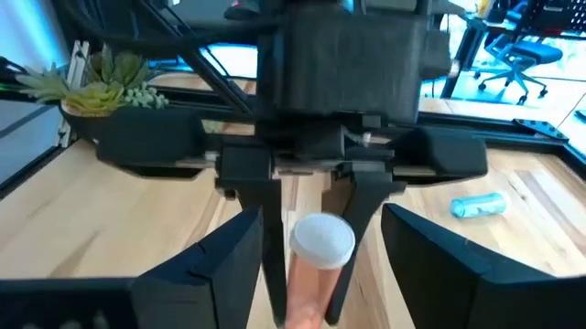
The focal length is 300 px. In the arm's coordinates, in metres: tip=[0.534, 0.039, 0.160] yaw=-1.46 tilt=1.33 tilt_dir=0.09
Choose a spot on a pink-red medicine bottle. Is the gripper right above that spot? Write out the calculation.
Pink-red medicine bottle: at (309, 298)
Where the gripper would land: (320, 257)
Offset right in the picture ~ -0.001 m
Offset up in the picture ~ 0.001 m
Picture right, in the arm's axes = (cos(yaw), sin(yaw)) = (cos(-1.46), sin(-1.46)) = (0.111, -0.994)
Picture up, in the arm's axes = (-sin(yaw), cos(yaw)) = (0.994, 0.111)
Move = offset right * picture right + offset up * picture up = -0.001 * (0.111, -0.994) + 0.001 * (0.994, 0.111) = (0.001, 0.001) m
New position = tip + move = (0.534, 0.039) + (0.001, 0.001) = (0.535, 0.040) m
Length of the move = sqrt(0.001**2 + 0.001**2) = 0.001 m
Lined up (within 0.02 m)? 0.001 < 0.02, so yes
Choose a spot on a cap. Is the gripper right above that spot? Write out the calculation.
Cap: at (320, 239)
Where the gripper would land: (320, 257)
Offset right in the picture ~ 0.000 m
Offset up in the picture ~ 0.005 m
Picture right, in the arm's axes = (cos(yaw), sin(yaw)) = (cos(-1.46), sin(-1.46)) = (0.111, -0.994)
Picture up, in the arm's axes = (-sin(yaw), cos(yaw)) = (0.994, 0.111)
Move = offset right * picture right + offset up * picture up = 0.000 * (0.111, -0.994) + 0.005 * (0.994, 0.111) = (0.005, 0.001) m
New position = tip + move = (0.534, 0.039) + (0.005, 0.001) = (0.539, 0.040) m
Length of the move = sqrt(0.005**2 + 0.001**2) = 0.005 m
Lined up (within 0.02 m)? 0.005 < 0.02, so yes
